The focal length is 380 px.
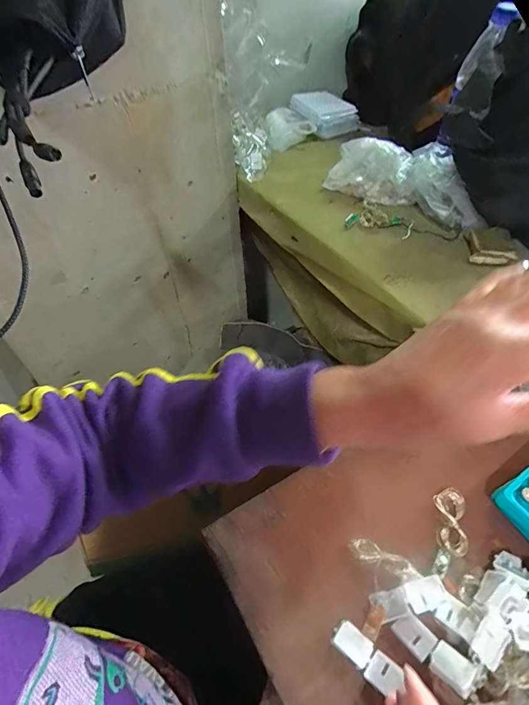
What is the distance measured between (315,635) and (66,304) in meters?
0.60

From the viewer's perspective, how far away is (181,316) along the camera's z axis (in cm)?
80.0

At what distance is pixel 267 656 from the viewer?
272mm

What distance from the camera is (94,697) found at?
198 millimetres

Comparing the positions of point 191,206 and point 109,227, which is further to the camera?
point 191,206

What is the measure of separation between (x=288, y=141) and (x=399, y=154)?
29.6 cm

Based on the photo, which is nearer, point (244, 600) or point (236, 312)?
point (244, 600)

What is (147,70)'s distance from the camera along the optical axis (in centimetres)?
54.7

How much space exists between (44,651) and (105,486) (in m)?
0.09

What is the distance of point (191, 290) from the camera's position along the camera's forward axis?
0.78 metres

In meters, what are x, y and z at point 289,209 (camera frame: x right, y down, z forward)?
(0.042, -0.237, 0.631)

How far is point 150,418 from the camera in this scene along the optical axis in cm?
24.3

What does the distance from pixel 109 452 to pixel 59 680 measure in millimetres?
111

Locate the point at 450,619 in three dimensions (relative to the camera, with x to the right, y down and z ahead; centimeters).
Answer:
(13.8, 19.8, 28.2)

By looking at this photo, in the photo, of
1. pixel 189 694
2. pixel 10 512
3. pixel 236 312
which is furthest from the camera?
pixel 236 312

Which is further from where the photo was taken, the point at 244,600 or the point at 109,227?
the point at 109,227

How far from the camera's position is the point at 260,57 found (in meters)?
0.59

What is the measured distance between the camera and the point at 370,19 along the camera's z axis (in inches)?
33.72

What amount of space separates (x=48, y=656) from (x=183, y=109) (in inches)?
26.58

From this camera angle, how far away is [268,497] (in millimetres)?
344

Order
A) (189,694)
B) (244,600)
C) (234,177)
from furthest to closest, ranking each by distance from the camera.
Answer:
(234,177) > (189,694) > (244,600)

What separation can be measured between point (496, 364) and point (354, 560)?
0.21 metres

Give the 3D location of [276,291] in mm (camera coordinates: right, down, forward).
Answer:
(35, -183, 1136)
